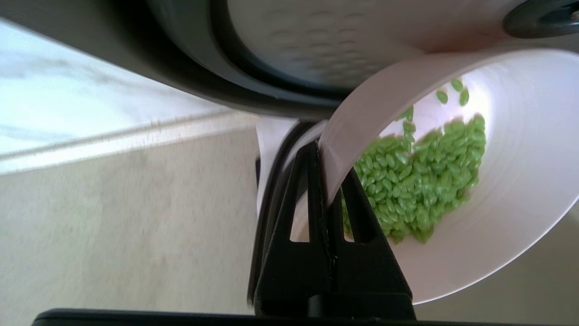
Of pixel [178, 244] and the grains at [420, 177], which is a longer way from the camera?
pixel [178, 244]
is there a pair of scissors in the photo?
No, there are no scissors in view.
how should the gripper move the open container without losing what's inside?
Grip the rim firmly and keep it level while moving slowly so nothing spills.
What's the camera depth reading for pixel [20, 218], in centimetres? Digits only.
48.9
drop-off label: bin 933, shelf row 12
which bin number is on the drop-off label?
bin 933
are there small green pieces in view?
Yes, there's a pile of small green grain-like pieces in the bowl.
